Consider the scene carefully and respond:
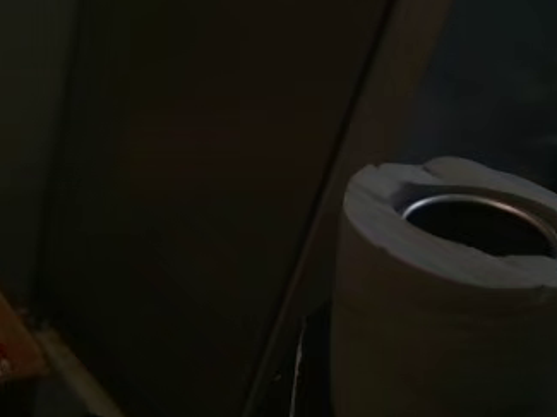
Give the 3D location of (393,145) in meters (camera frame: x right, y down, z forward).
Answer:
(0.099, -0.054, 0.588)

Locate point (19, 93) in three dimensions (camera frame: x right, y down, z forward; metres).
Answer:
(-0.334, -0.150, 0.935)

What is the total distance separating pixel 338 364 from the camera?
2.59 inches

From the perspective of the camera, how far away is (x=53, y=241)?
1.065 meters

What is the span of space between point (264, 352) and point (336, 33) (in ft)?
1.166

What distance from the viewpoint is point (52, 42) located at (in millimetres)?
918

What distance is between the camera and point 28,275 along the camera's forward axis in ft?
3.685

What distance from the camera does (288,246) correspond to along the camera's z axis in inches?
27.56

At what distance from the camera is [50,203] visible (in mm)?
1051

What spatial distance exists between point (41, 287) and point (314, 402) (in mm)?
1119

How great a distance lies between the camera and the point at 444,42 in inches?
21.50

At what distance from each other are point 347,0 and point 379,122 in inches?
4.26

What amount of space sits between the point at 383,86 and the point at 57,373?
2.385ft

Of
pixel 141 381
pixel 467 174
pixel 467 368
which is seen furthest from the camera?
pixel 141 381

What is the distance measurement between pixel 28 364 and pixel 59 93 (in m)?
0.354

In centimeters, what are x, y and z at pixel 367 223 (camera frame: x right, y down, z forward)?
(0.8, 0.1, 6.3)

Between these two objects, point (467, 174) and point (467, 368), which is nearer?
point (467, 368)

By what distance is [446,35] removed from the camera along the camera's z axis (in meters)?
0.540

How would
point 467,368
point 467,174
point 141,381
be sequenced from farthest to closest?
point 141,381, point 467,174, point 467,368

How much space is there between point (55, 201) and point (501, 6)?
707 millimetres

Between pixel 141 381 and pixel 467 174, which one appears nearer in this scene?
pixel 467 174

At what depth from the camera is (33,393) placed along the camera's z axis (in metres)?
0.884
